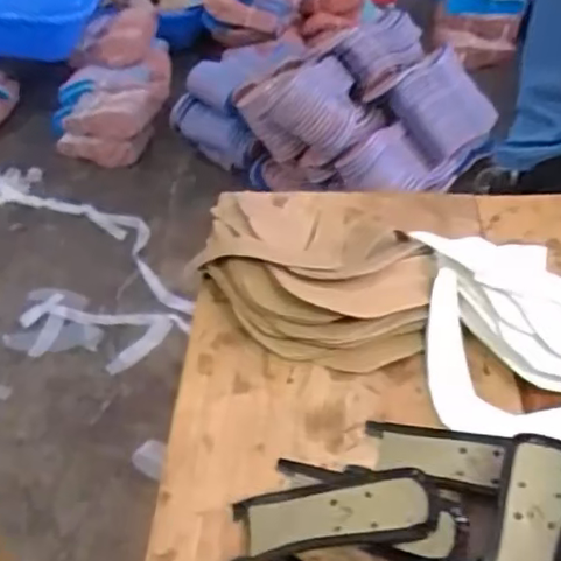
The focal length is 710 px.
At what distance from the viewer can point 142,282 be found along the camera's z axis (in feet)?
5.232

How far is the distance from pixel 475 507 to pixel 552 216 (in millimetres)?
311

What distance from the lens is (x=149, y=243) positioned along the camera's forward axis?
1.730m

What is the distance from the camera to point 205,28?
2186 mm

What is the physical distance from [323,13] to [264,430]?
217.9 cm

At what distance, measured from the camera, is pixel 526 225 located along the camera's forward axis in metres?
0.624

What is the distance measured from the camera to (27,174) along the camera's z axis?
188.5 centimetres

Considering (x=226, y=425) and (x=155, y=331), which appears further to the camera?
(x=155, y=331)

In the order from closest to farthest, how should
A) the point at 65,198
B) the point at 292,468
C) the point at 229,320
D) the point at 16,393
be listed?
1. the point at 292,468
2. the point at 229,320
3. the point at 16,393
4. the point at 65,198

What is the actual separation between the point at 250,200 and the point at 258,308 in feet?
0.531

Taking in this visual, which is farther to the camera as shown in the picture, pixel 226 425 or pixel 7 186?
pixel 7 186

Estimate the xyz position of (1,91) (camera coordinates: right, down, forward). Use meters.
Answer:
(-0.783, -0.529, 2.007)

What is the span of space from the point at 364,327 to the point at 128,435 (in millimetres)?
914

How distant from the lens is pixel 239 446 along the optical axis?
0.461 meters

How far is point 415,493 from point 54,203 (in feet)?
5.132

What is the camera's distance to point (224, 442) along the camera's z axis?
464 mm

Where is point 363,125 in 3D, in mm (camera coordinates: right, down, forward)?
(195, -367, 1708)

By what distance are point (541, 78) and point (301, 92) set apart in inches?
31.03

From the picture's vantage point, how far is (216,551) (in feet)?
1.341

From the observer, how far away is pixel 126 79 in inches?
77.47

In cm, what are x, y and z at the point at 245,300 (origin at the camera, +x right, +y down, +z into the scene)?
(-2.5, 1.4, 51.0)

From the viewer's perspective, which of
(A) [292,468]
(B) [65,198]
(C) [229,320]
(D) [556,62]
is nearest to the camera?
(A) [292,468]

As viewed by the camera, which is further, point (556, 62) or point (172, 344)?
point (172, 344)
